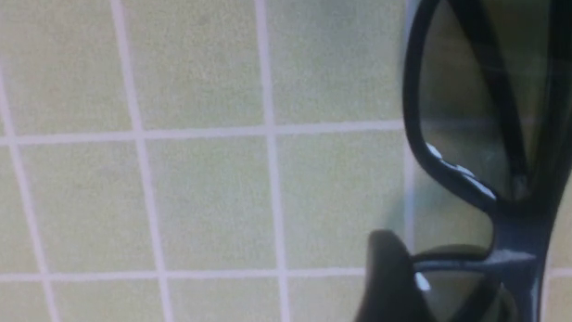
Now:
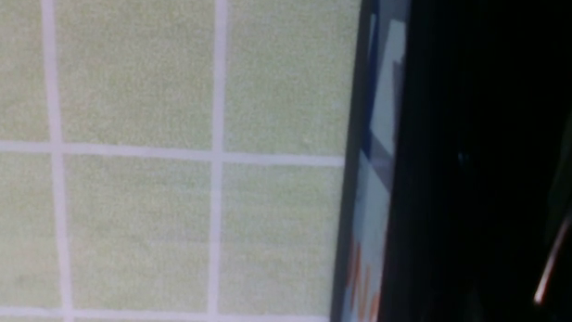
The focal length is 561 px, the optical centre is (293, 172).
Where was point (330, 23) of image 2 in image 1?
out of view
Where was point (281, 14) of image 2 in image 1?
out of view
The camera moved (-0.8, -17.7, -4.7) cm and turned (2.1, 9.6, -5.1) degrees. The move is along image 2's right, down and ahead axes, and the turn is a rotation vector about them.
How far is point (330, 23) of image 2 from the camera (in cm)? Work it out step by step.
Match in image 1: out of view, so can't triangulate
Depth ≈ 13.4 cm
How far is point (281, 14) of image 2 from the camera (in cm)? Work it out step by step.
Match in image 1: out of view, so can't triangulate
Depth ≈ 13.2 cm
